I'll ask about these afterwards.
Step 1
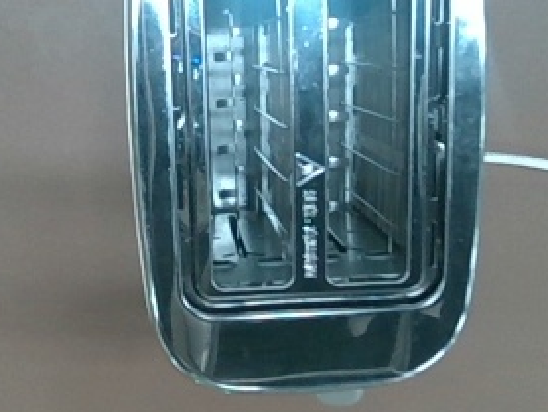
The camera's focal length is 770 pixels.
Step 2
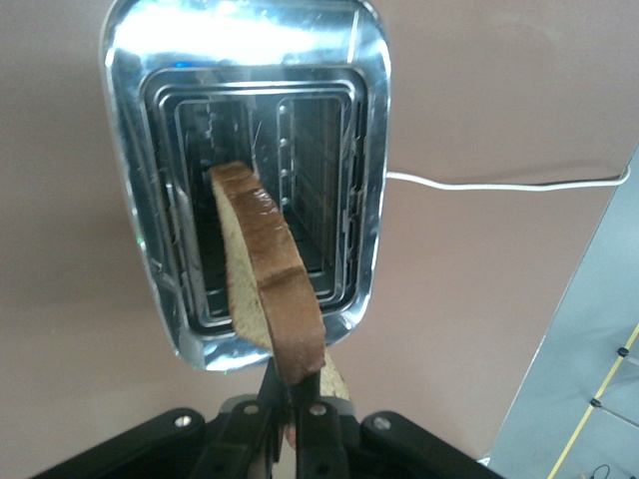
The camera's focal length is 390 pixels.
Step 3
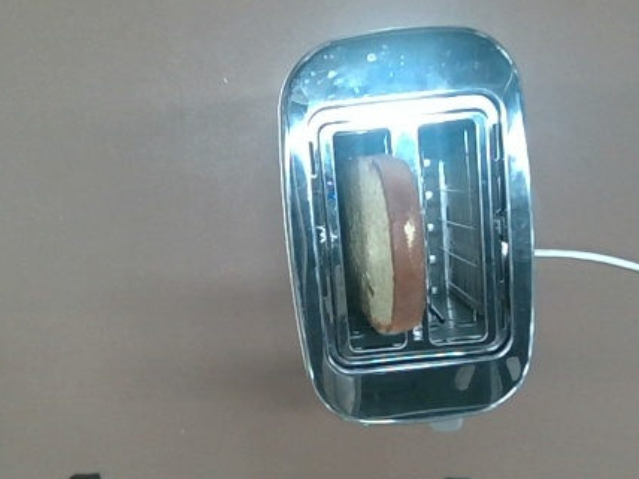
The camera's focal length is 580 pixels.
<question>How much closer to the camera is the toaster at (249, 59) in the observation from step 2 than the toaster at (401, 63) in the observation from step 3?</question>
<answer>0.163 m</answer>
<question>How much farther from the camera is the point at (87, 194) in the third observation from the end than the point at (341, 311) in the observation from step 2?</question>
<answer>0.223 m</answer>
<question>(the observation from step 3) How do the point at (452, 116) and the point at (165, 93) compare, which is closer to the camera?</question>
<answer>the point at (452, 116)</answer>
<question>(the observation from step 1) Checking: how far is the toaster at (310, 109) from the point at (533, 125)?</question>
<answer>about 0.256 m</answer>
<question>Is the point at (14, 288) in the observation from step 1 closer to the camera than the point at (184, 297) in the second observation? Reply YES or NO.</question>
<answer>NO</answer>
